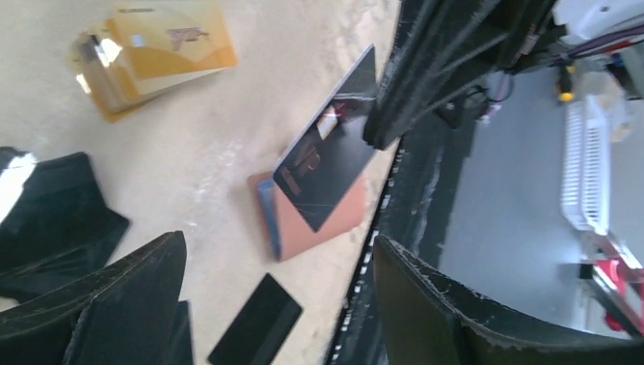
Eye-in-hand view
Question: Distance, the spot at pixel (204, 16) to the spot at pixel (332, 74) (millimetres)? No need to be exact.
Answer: They're about 163 millimeters apart.

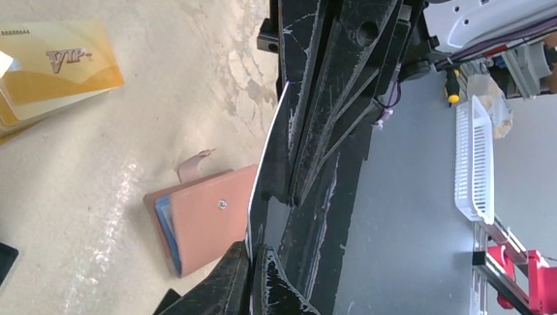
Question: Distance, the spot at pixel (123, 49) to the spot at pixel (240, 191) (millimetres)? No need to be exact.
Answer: They're about 163 millimeters apart.

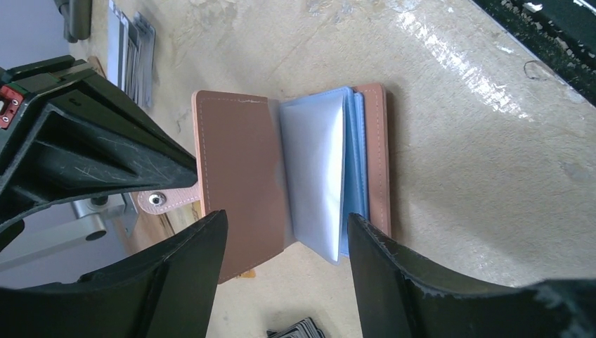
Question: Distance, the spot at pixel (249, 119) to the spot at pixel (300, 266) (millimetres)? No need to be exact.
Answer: They're about 126 millimeters apart.

